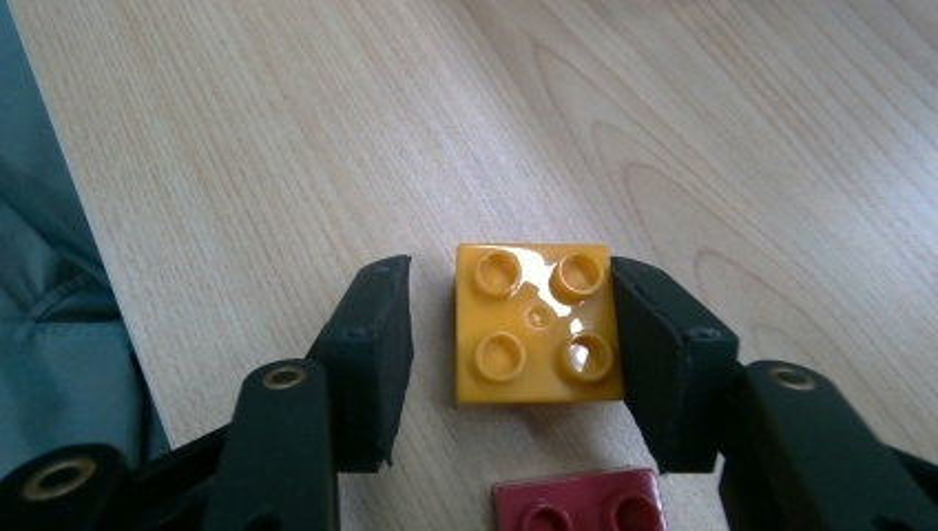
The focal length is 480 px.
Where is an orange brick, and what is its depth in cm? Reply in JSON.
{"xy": [538, 324], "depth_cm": 9.7}
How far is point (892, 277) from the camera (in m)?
0.121
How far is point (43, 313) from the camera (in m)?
0.201
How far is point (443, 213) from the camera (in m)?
0.121
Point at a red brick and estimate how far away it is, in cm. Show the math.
Position in the image: (580, 501)
Opposite edges: (494, 498), (658, 498)
Span in pixels = 658 - 494 = 164 px
Physical span ≈ 3.1 cm
Depth = focal length · physical span / span in pixels = 480 · 3.1 / 164 = 9.1 cm
